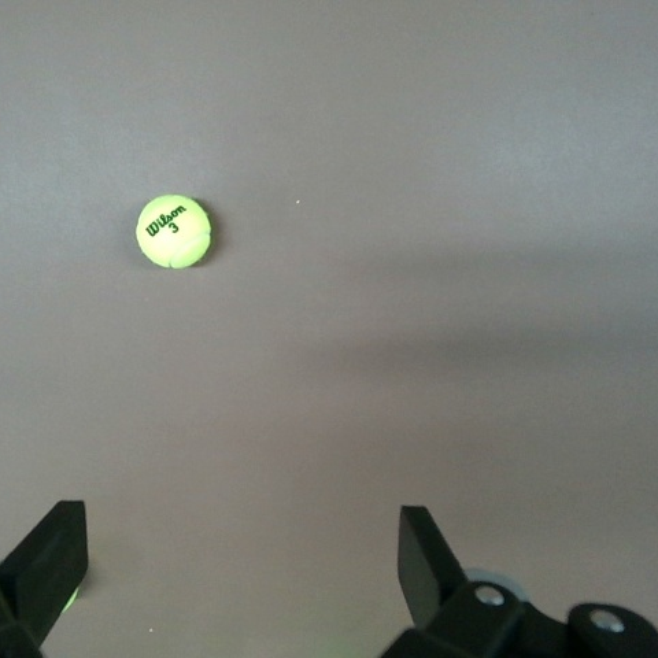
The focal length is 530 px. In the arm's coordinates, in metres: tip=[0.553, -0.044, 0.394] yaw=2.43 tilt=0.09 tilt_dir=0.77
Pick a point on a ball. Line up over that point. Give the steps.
Ball: pixel (173, 229)
Where the gripper would land: (270, 327)
Gap right in the image: about -0.083 m
Gap up in the image: about 0.100 m
Image right, in the arm's axes = (cos(yaw), sin(yaw)) = (cos(2.43), sin(2.43)) = (-0.757, 0.653)
Image up, in the arm's axes = (-sin(yaw), cos(yaw)) = (-0.653, -0.757)
Move = gap right * image right + gap up * image up = -0.083 * (-0.757, 0.653) + 0.100 * (-0.653, -0.757) = (-0.002, -0.130) m
Target = tip + move = (0.553, -0.044) + (-0.002, -0.130) = (0.551, -0.174) m
Distance to move = sqrt((-0.002)^2 + (-0.130)^2) = 0.130 m
Lined up before moving (within 0.02 m)? 0.130 >= 0.02, so no
